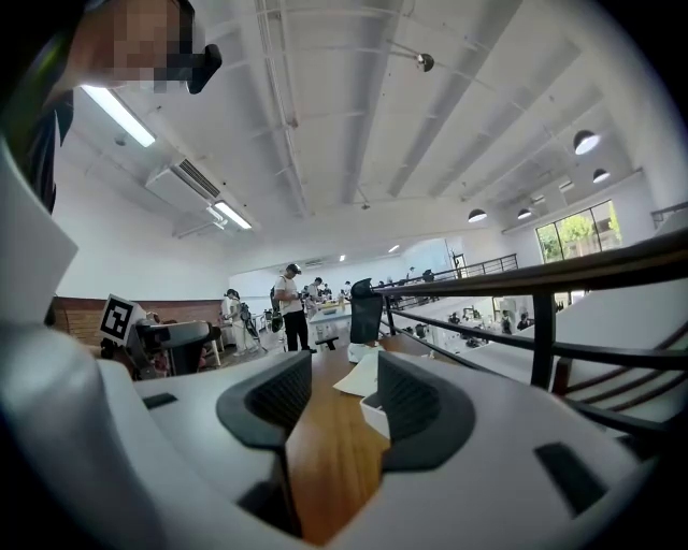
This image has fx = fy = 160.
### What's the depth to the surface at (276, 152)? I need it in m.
2.21 meters

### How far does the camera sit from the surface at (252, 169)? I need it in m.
2.38 meters

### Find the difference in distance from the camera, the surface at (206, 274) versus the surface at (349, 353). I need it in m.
2.67 meters

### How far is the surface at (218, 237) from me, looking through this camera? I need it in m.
4.01 meters

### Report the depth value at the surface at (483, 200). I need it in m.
4.66 meters

